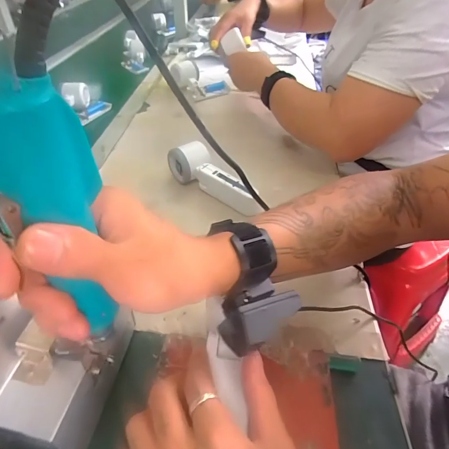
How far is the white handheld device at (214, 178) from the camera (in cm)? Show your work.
Endpoints: (178, 146), (249, 216)
True size: about 15.4 cm
Size in the image = sqrt((249 - 178)^2 + (216 - 146)^2) = 100 px
Focal length: about 340 px
Distance = focal length * true size / size in the image = 340 * 15.4 / 100 = 52.4 cm
